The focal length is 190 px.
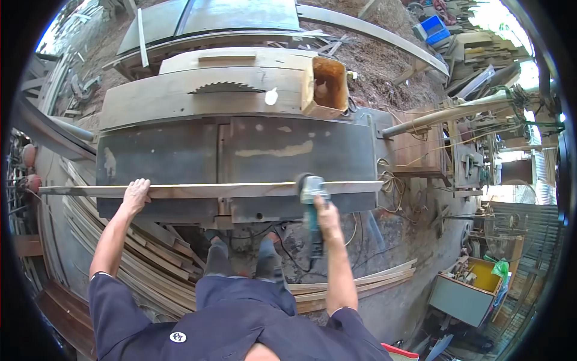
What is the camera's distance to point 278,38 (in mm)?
849

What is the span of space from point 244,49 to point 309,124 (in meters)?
0.404

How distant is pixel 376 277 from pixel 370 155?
62.13 inches

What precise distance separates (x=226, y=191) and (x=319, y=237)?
31.5 cm

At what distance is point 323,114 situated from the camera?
0.548 metres

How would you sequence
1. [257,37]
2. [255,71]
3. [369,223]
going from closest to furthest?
1. [255,71]
2. [257,37]
3. [369,223]

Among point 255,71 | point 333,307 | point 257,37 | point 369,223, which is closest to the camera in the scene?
point 333,307

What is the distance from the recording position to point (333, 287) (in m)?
0.423

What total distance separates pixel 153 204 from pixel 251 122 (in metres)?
0.480

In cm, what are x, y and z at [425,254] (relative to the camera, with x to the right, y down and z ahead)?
(185.8, 102.0, 184.7)

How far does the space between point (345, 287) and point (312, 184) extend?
315 millimetres

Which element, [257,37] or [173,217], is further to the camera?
[257,37]

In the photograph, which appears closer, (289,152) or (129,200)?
(129,200)

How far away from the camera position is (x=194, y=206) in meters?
0.565

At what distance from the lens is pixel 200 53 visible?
1.709 feet

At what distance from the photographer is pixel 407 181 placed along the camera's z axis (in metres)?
1.737

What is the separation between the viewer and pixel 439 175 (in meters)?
1.347

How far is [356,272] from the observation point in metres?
1.560

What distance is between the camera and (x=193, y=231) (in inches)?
54.32

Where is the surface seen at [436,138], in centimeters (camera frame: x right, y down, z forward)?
(132.8, -36.5, 125.2)

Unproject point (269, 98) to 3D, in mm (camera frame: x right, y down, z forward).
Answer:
(-65, -264, 564)

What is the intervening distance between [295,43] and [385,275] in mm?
2244

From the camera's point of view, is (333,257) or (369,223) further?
(369,223)
